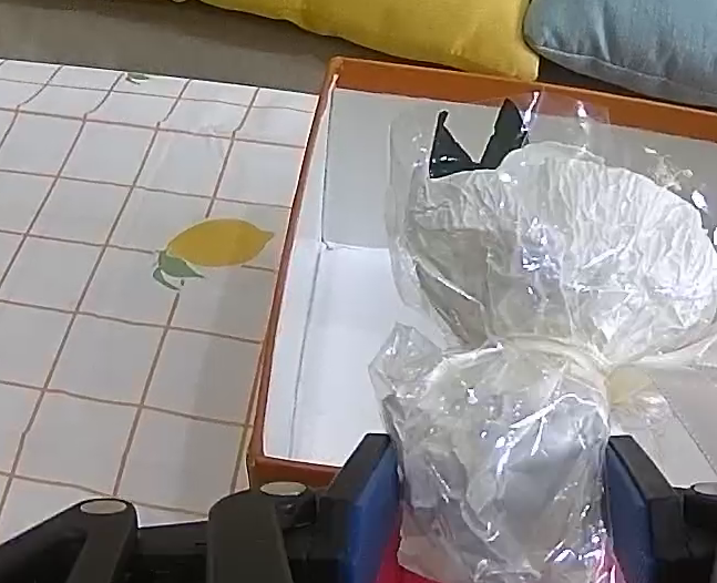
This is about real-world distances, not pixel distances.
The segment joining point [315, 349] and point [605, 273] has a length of 9.8 in.
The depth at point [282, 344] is 10.5 in.
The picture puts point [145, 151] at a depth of 18.9 in.
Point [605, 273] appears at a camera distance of 6.0 in.
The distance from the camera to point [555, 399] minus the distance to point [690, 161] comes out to -9.6 in.
